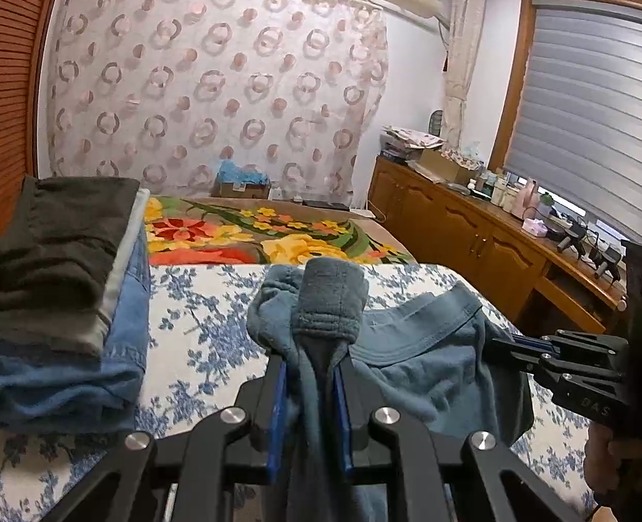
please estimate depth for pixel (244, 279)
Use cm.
Around 40.1 cm.
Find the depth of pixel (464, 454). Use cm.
About 6.4 cm from the camera.
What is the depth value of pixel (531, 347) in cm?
Looks like 18.2 cm.
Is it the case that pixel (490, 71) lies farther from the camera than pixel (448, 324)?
Yes
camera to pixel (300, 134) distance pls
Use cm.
Maybe 198.5 cm.
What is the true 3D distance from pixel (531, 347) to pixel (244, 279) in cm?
I'd say 33.4 cm.
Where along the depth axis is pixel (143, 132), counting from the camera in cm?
160.1 cm, roughly.
